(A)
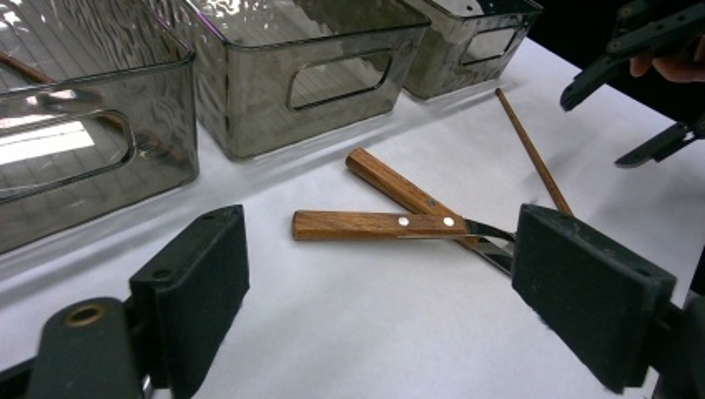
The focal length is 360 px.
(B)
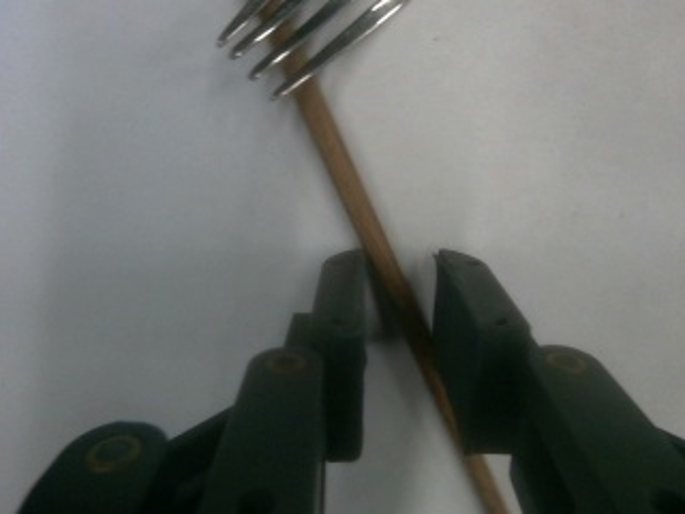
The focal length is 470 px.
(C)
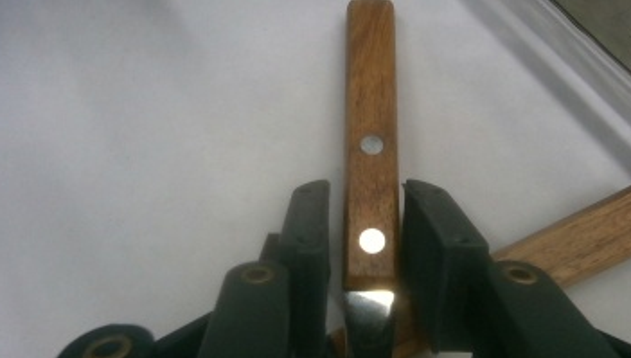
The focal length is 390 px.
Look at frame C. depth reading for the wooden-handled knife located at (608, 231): 9.5 cm
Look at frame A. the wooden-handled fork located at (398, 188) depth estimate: 23.0 cm
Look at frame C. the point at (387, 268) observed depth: 7.5 cm
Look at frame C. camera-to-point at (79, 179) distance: 12.3 cm
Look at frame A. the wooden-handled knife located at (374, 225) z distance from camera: 20.1 cm
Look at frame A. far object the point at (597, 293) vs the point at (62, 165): the point at (62, 165)
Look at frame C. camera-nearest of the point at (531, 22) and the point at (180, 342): the point at (180, 342)
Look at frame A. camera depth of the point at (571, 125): 37.5 cm
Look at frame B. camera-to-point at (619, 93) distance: 10.4 cm
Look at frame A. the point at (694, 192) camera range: 34.8 cm
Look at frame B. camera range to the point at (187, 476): 5.8 cm
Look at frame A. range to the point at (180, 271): 6.6 cm
